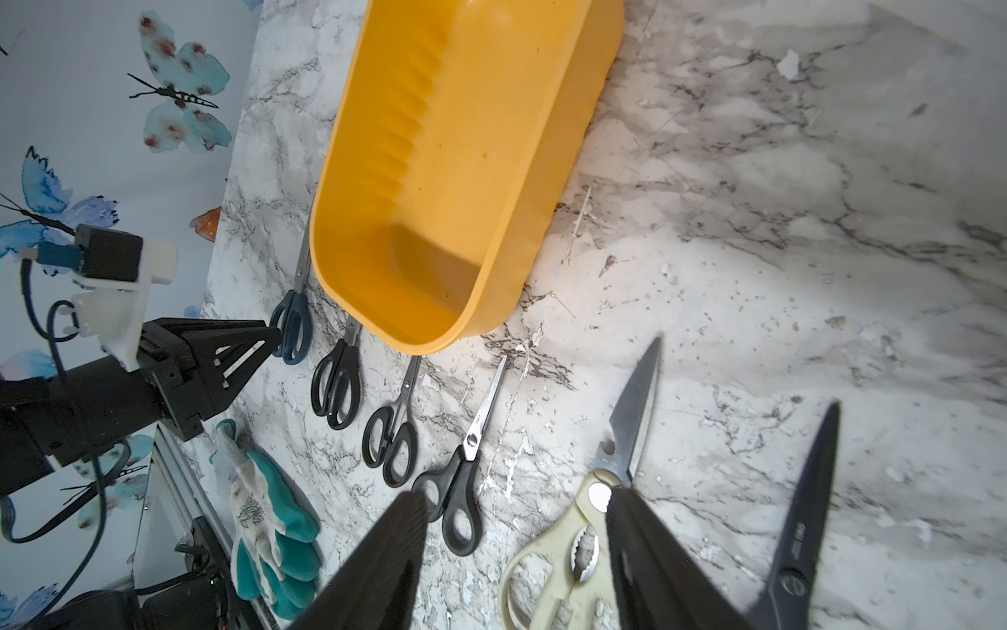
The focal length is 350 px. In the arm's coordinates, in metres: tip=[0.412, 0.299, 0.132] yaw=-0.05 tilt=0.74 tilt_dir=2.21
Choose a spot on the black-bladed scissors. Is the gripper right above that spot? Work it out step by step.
Black-bladed scissors: at (341, 364)
Going straight down, the gripper lands at: (614, 428)
Gap right in the picture ~ -0.245 m
Gap up in the picture ~ 0.026 m
Picture right, in the arm's axes = (cos(yaw), sin(yaw)) = (cos(-0.05), sin(-0.05)) = (0.999, -0.050)
Picture up, in the arm's axes = (-sin(yaw), cos(yaw)) = (0.050, 0.999)
Move = gap right * picture right + gap up * picture up = -0.245 * (0.999, -0.050) + 0.026 * (0.050, 0.999) = (-0.243, 0.038) m
Target = tip + move = (0.412, 0.299) + (-0.243, 0.038) = (0.169, 0.337) m
Length of the move = sqrt((-0.243)**2 + 0.038**2) = 0.246 m
Lined up (within 0.02 m)? 0.246 >= 0.02, so no
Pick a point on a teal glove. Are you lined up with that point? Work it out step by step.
Teal glove: at (274, 558)
Going straight down, the gripper lands at: (614, 428)
Gap right in the picture ~ -0.323 m
Gap up in the picture ~ -0.150 m
Picture right, in the arm's axes = (cos(yaw), sin(yaw)) = (cos(-0.05), sin(-0.05)) = (0.999, -0.050)
Picture up, in the arm's axes = (-sin(yaw), cos(yaw)) = (0.050, 0.999)
Move = gap right * picture right + gap up * picture up = -0.323 * (0.999, -0.050) + (-0.150) * (0.050, 0.999) = (-0.330, -0.134) m
Target = tip + move = (0.412, 0.299) + (-0.330, -0.134) = (0.082, 0.165) m
Length of the move = sqrt((-0.330)**2 + (-0.134)**2) = 0.356 m
Lined up (within 0.02 m)? 0.356 >= 0.02, so no
